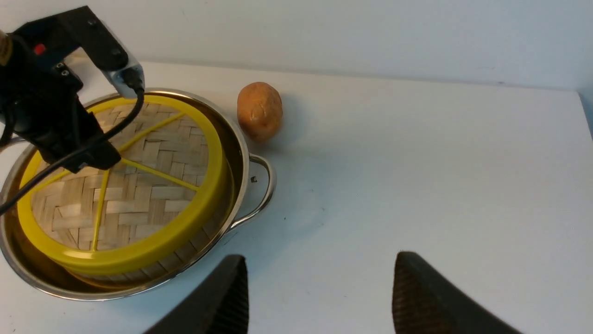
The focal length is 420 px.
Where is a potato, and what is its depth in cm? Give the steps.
Pixel: (259, 110)
Opposite edges: (256, 82), (263, 143)
Size in pixels = sqrt((263 - 256)**2 + (143 - 82)**2) = 61 px
Actual size ~ 8.3 cm
Depth = focal length * actual size / size in pixels = 420 * 8.3 / 61 = 57.1 cm
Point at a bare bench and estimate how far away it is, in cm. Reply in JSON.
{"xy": [416, 176], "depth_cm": 54.6}
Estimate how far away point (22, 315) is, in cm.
46.9
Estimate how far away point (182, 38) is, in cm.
63.7
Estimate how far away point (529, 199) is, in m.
0.522
